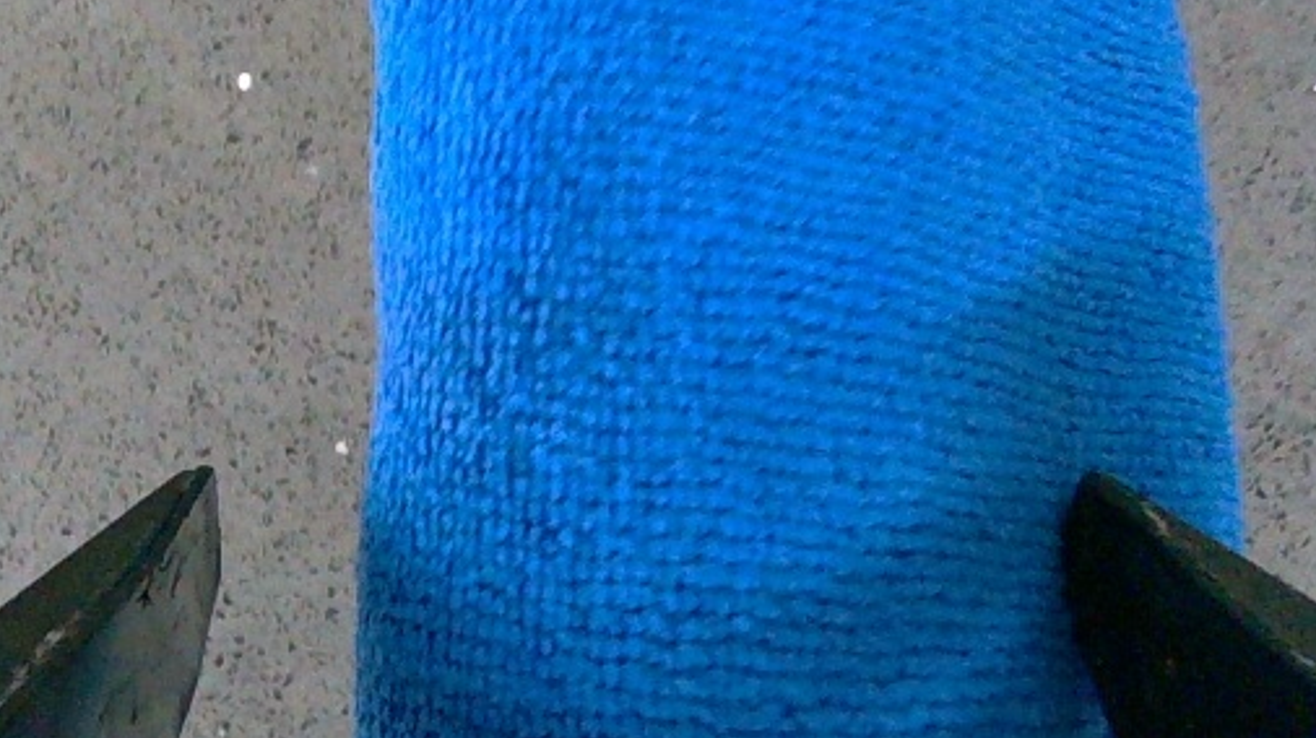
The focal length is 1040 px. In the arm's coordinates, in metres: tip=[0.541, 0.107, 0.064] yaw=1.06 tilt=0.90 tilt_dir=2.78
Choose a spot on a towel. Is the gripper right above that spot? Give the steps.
Towel: at (791, 222)
Spot straight below the gripper: (626, 514)
Offset right in the picture ≈ 0.016 m
Offset up in the picture ≈ 0.023 m
Picture right, in the arm's axes = (cos(yaw), sin(yaw)) = (cos(1.06), sin(1.06)) = (0.489, 0.872)
Picture up, in the arm's axes = (-sin(yaw), cos(yaw)) = (-0.872, 0.489)
Move = offset right × picture right + offset up × picture up = 0.016 × (0.489, 0.872) + 0.023 × (-0.872, 0.489) = (-0.012, 0.025) m
Target = tip + move = (0.541, 0.107) + (-0.012, 0.025) = (0.529, 0.132) m
Length of the move = √((-0.012)² + 0.025²) = 0.028 m
Lined up (within 0.02 m)? 0.028 ≥ 0.02, so no
